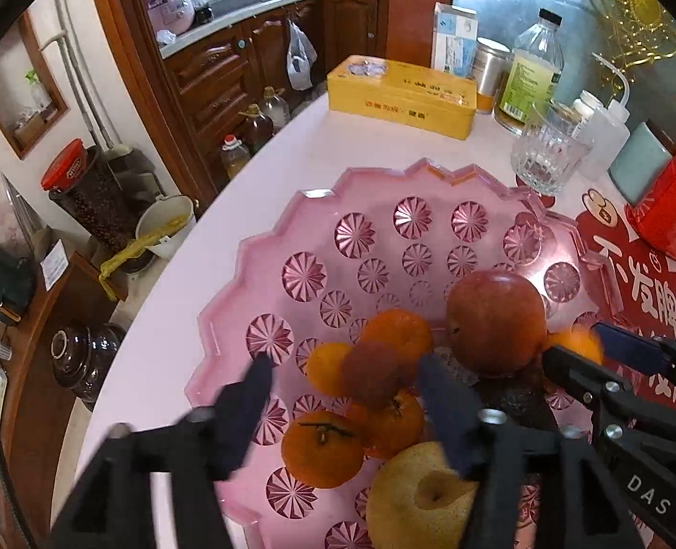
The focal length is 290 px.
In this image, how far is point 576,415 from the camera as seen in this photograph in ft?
0.42

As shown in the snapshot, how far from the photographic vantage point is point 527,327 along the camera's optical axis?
0.14 m

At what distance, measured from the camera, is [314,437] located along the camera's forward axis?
11.3cm

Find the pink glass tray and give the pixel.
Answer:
[268, 257]

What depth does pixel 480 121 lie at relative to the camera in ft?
1.09

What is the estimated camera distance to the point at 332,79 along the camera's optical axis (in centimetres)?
30.0

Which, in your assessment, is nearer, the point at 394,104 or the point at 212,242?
the point at 212,242

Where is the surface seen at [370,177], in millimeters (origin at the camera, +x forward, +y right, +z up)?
(181, 21, 63)

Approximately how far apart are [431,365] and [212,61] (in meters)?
1.26

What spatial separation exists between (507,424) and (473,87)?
0.39m

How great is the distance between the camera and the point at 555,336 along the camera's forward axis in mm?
127

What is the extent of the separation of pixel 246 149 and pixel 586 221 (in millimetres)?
1246

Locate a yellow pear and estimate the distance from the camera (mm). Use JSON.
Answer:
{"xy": [415, 509], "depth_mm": 85}

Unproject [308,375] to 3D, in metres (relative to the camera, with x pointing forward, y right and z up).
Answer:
(0.148, -0.016, -0.053)

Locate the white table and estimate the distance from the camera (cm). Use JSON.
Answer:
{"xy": [296, 142], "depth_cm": 30.3}

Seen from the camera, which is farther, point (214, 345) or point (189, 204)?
point (189, 204)

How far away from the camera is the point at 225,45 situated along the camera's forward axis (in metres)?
0.85

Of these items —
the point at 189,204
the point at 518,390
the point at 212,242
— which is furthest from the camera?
the point at 189,204

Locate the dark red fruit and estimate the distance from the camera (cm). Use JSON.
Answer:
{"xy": [372, 375], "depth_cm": 13.4}

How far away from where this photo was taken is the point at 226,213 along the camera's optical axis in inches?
10.04

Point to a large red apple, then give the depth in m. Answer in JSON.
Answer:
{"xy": [496, 321], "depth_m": 0.140}
